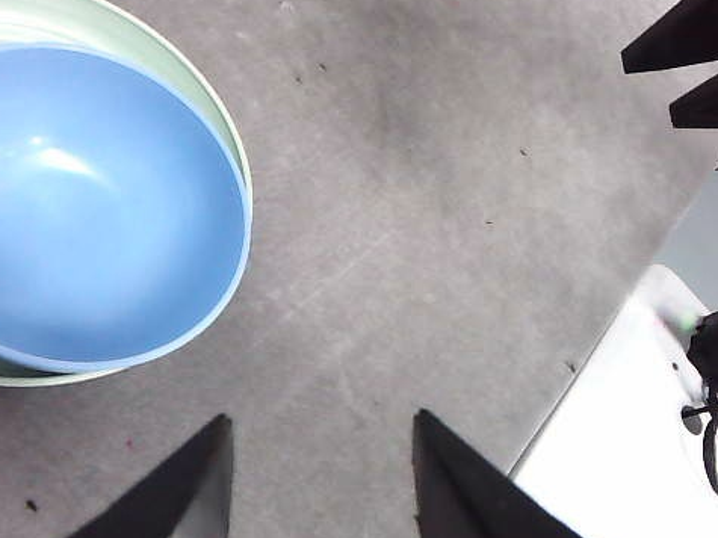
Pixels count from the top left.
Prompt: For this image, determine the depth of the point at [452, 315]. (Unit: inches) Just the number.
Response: 16.3

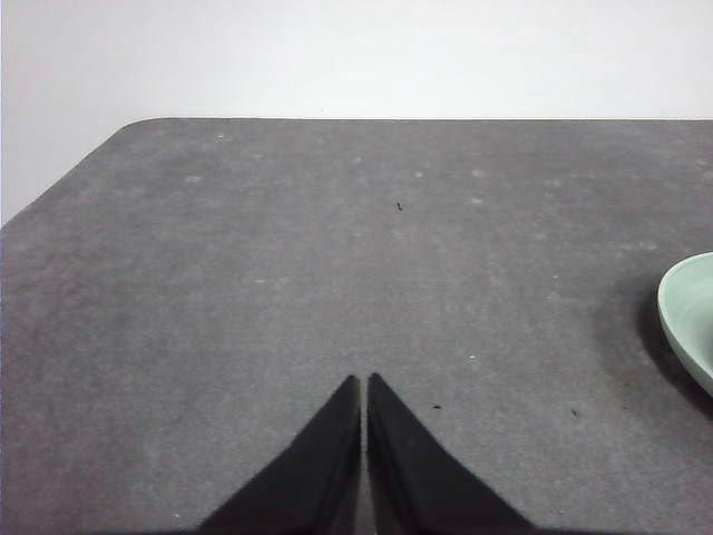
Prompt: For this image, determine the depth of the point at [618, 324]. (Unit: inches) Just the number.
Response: 13.1

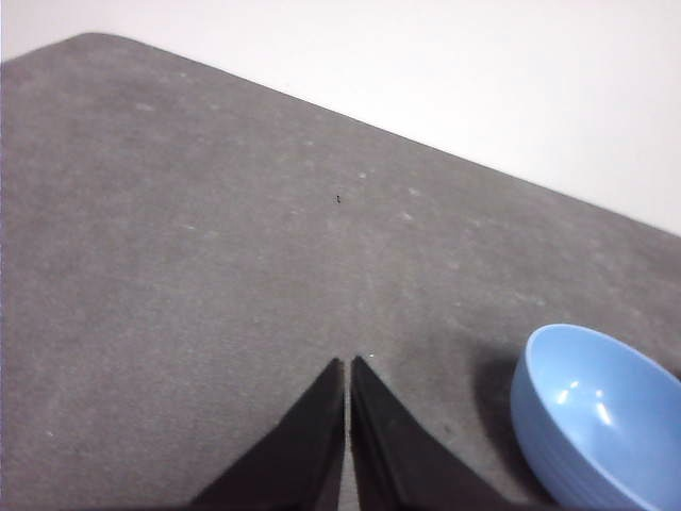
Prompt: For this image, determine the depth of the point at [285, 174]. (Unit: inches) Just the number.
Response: 18.9

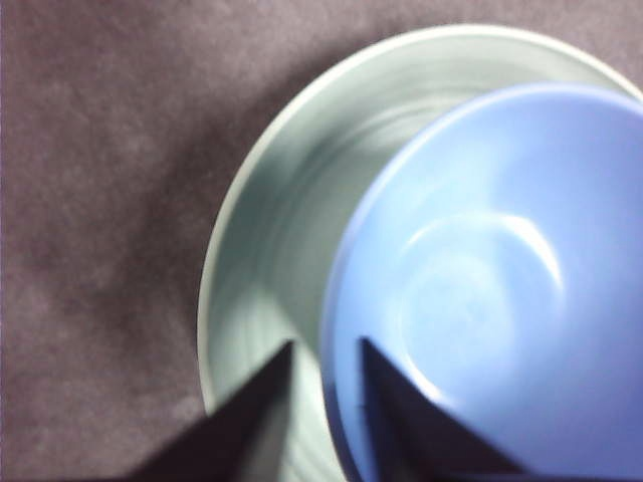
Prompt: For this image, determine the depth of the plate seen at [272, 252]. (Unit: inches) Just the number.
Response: 6.0

